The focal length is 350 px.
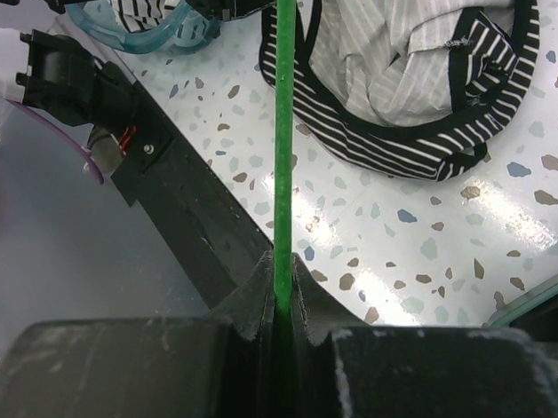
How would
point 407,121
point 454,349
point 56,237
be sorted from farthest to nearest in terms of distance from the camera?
point 56,237 → point 407,121 → point 454,349

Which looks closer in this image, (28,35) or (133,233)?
(28,35)

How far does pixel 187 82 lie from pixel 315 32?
0.209 meters

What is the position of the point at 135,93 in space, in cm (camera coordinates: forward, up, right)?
(51.6, 17.0, -21.1)

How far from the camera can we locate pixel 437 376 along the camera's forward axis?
3.0 centimetres

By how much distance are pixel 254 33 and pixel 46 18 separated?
445mm

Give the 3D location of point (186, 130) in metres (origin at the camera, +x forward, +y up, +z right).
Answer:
(0.477, 0.106, -0.126)

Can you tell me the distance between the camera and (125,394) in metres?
0.030

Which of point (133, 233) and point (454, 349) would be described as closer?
point (454, 349)

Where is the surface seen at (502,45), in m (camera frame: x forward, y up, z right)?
(0.249, 0.119, 0.162)

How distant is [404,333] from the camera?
3.3cm

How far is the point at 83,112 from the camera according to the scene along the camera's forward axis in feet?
1.410

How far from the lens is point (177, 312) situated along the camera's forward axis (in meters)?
0.441

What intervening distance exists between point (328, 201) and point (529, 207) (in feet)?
0.599

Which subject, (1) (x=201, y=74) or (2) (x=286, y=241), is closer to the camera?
(2) (x=286, y=241)

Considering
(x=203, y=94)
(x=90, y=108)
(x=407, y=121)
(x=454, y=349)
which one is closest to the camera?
(x=454, y=349)

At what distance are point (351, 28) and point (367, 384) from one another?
1.137 ft

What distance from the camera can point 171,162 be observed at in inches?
18.77

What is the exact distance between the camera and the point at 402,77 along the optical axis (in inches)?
10.58

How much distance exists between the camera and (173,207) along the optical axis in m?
0.464

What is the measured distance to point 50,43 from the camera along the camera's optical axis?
38.6cm

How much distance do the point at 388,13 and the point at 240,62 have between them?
220 millimetres

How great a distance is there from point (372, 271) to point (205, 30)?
369 mm
